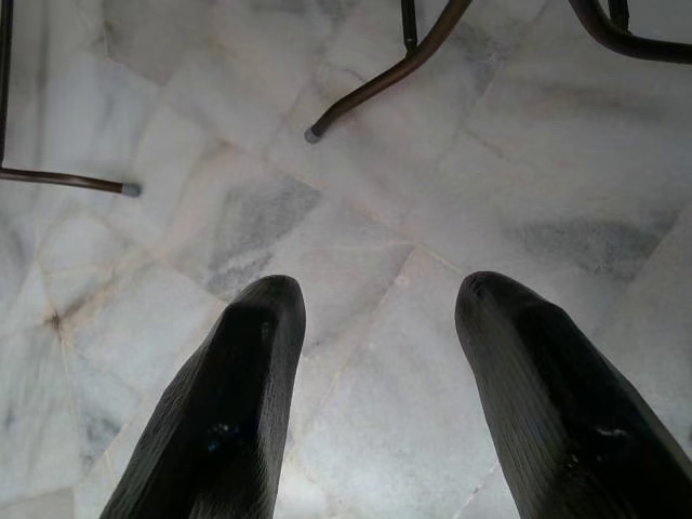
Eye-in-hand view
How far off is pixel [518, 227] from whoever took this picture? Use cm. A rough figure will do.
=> Around 67 cm.
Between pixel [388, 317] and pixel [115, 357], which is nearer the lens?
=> Pixel [388, 317].
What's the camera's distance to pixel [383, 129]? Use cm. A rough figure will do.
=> Around 75 cm.
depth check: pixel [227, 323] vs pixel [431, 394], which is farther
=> Pixel [431, 394].
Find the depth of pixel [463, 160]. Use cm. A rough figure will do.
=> Around 70 cm.
